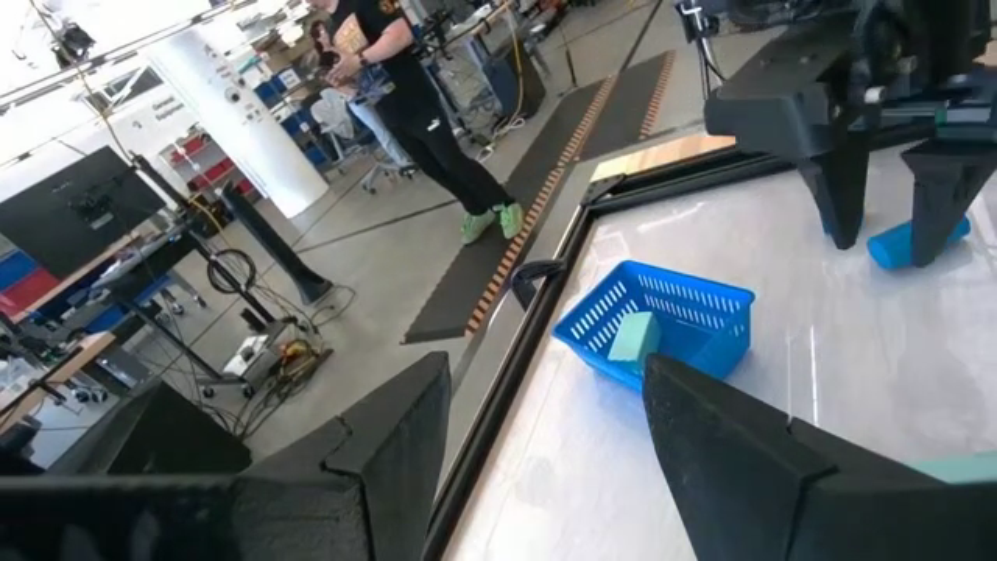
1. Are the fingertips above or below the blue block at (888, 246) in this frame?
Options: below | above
below
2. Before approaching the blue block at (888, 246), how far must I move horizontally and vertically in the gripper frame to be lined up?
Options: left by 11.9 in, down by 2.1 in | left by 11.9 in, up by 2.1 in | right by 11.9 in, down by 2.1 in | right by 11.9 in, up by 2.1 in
right by 11.9 in, down by 2.1 in
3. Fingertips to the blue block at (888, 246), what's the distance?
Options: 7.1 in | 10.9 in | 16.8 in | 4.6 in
16.8 in
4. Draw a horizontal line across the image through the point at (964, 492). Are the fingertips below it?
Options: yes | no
no
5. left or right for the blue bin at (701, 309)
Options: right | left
right
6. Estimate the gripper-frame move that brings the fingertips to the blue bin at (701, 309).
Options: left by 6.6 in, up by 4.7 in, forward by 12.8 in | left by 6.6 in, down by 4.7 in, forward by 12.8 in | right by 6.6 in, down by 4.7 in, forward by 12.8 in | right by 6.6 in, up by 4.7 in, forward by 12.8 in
right by 6.6 in, down by 4.7 in, forward by 12.8 in
